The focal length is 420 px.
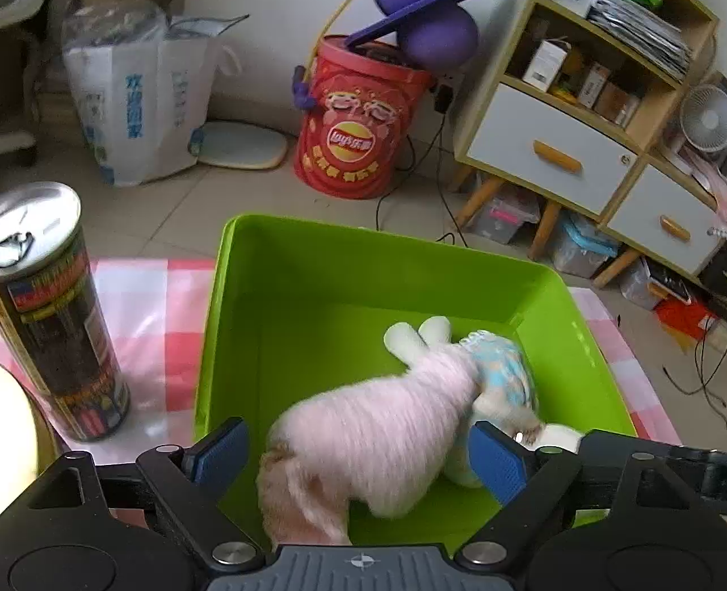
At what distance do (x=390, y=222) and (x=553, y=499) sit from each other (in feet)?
2.968

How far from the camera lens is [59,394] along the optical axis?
0.150 m

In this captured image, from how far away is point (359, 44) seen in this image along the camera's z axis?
78.8cm

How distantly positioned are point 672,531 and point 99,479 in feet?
0.393

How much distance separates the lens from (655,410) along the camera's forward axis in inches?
13.05

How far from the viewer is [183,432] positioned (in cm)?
20.8

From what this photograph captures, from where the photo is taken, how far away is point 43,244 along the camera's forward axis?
11.5 centimetres

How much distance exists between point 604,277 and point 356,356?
101.6cm

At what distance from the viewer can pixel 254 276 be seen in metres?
0.272

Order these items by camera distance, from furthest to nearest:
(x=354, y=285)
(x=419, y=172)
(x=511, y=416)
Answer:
(x=419, y=172)
(x=354, y=285)
(x=511, y=416)

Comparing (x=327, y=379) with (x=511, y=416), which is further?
(x=327, y=379)

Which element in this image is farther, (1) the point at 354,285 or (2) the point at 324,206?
(2) the point at 324,206

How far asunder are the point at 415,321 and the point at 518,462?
21.7 centimetres

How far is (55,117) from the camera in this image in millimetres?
798

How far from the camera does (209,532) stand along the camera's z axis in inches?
2.43

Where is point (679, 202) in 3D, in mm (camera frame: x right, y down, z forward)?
(761, -242, 800)

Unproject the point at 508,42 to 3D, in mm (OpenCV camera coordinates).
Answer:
(271, -482, 664)

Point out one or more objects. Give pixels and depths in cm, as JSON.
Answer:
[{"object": "pink plush", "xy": [379, 434], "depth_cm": 17.8}, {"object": "green bin", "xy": [362, 282], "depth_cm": 29.5}]
